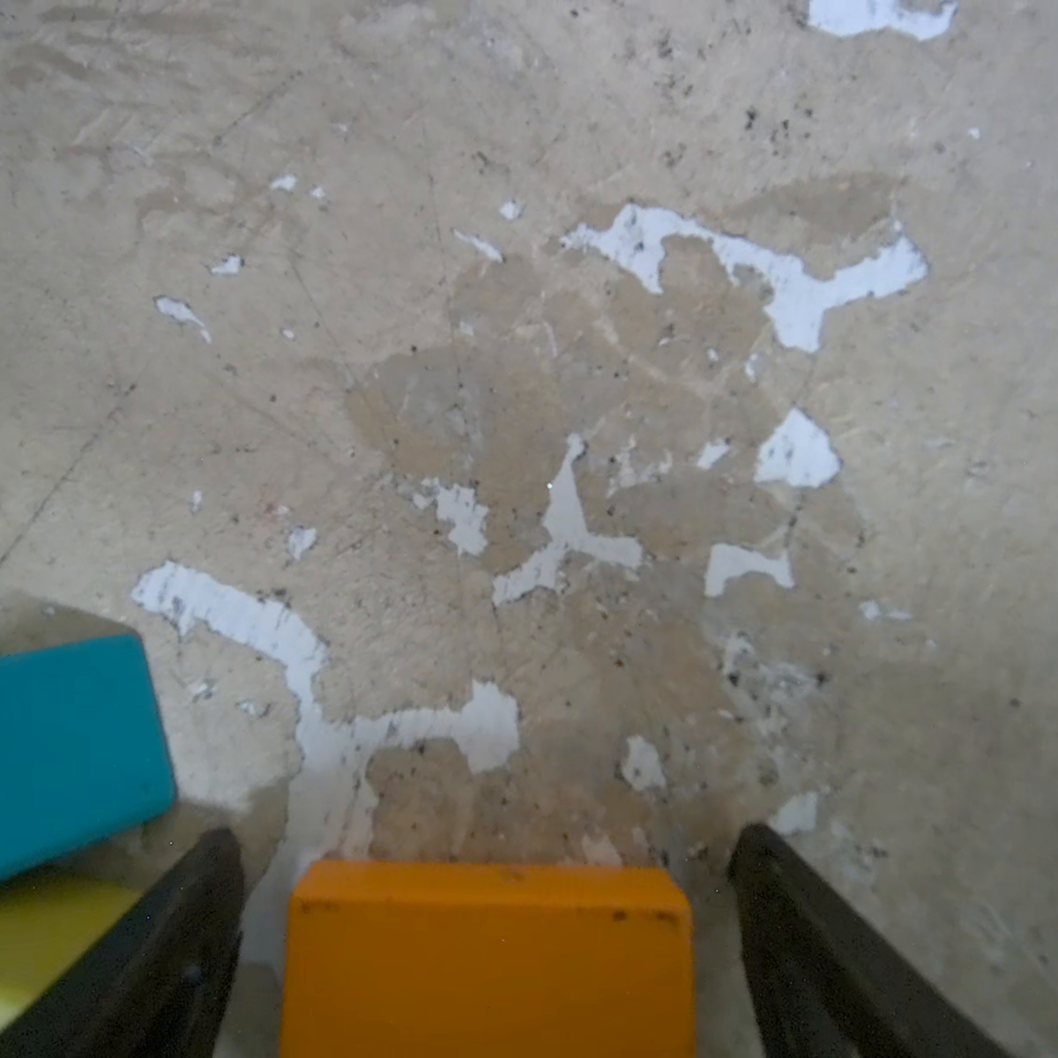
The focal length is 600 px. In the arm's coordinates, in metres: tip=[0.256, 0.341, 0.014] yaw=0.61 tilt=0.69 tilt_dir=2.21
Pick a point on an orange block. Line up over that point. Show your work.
Orange block: pixel (486, 961)
Going straight down, the gripper lands at: (477, 866)
Offset right in the picture ≈ 0.002 m
Offset up in the picture ≈ -0.008 m
Picture right, in the arm's axes = (cos(yaw), sin(yaw)) = (cos(0.61), sin(0.61)) = (0.820, 0.573)
Picture up, in the arm's axes = (-sin(yaw), cos(yaw)) = (-0.573, 0.820)
Move = offset right · picture right + offset up · picture up = 0.002 · (0.820, 0.573) + (-0.008) · (-0.573, 0.820) = (0.006, -0.005) m
New position = tip + move = (0.256, 0.341) + (0.006, -0.005) = (0.262, 0.336) m
Distance to move = √(0.006² + (-0.005)²) = 0.008 m
Lined up to begin with (within 0.02 m)? 0.008 < 0.02, so yes
